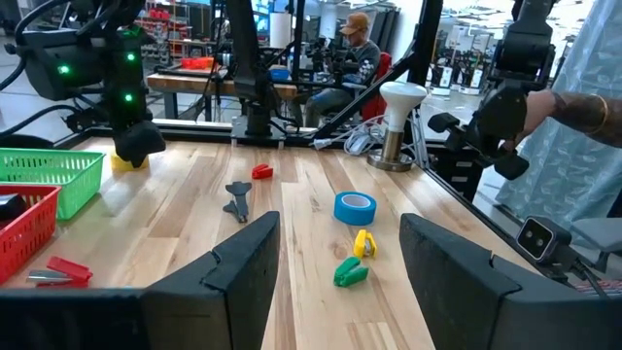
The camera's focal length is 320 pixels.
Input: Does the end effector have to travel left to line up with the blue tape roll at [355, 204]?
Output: No
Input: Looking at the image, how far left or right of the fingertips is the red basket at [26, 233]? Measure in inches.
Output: Best guess: 11.9 in left.
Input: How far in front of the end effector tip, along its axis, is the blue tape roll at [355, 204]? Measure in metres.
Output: About 0.337 m, forward only.
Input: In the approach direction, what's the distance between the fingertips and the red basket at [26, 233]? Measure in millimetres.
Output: Approx. 181 mm.
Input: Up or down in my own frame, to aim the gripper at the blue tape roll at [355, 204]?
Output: Shift down.
